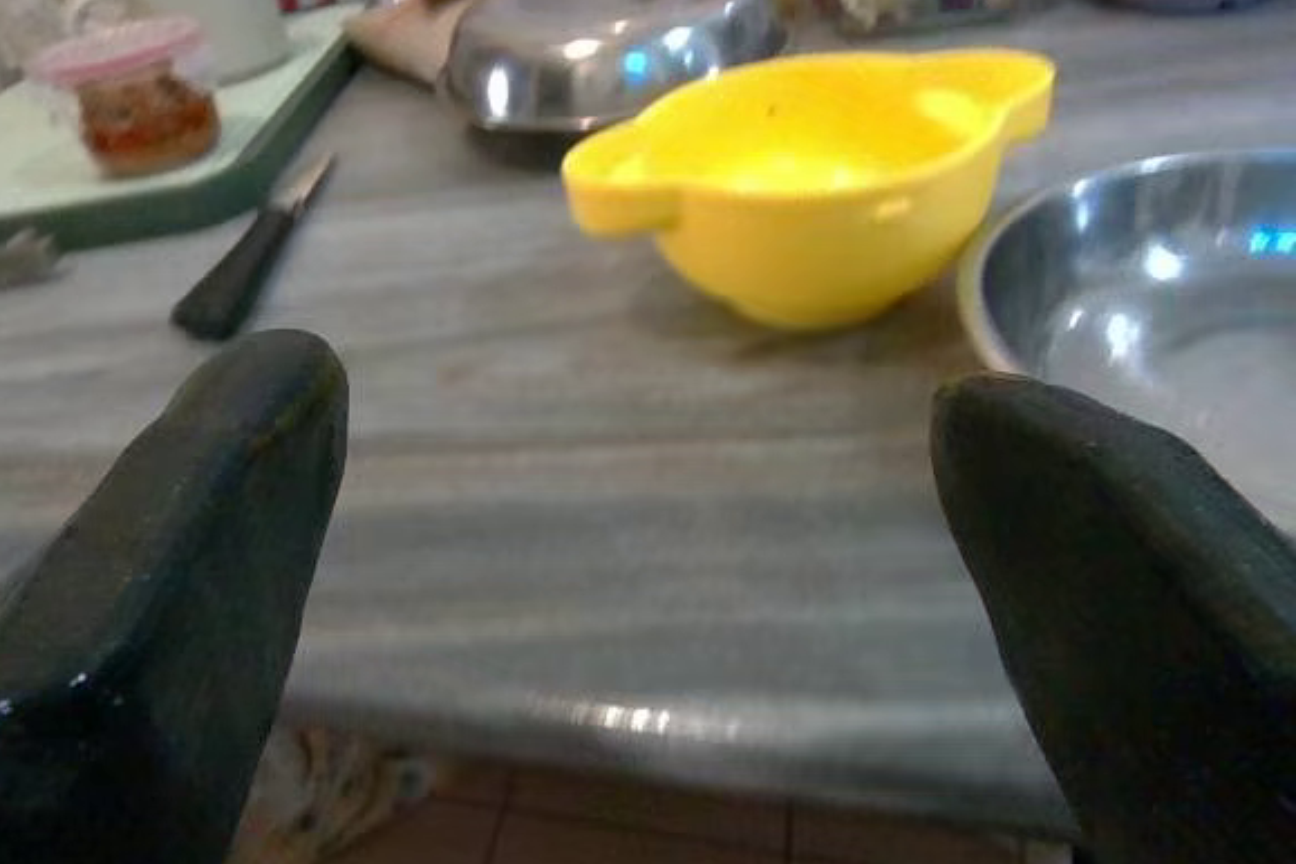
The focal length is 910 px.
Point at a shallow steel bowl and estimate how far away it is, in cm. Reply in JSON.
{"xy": [571, 45], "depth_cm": 38.6}
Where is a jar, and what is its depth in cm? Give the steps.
Location: (135, 79)
Endpoints: (109, 28), (146, 174)
Size in pixels = √((146 − 109)² + (174 − 28)²) = 151 px
Real size ≈ 7.4 cm
Depth = focal length × real size ÷ size in pixels = 910 × 7.4 ÷ 151 = 44.6 cm
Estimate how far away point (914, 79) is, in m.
0.282
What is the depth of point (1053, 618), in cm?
7.9
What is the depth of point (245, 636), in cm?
7.2
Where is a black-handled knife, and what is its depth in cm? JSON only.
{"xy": [224, 296], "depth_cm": 33.0}
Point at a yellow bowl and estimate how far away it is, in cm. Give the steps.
Location: (820, 218)
Endpoints: (570, 198), (995, 186)
Size in pixels = √((995 − 570)² + (198 − 186)²) = 425 px
Real size ≈ 11.1 cm
Depth = focal length × real size ÷ size in pixels = 910 × 11.1 ÷ 425 = 23.8 cm
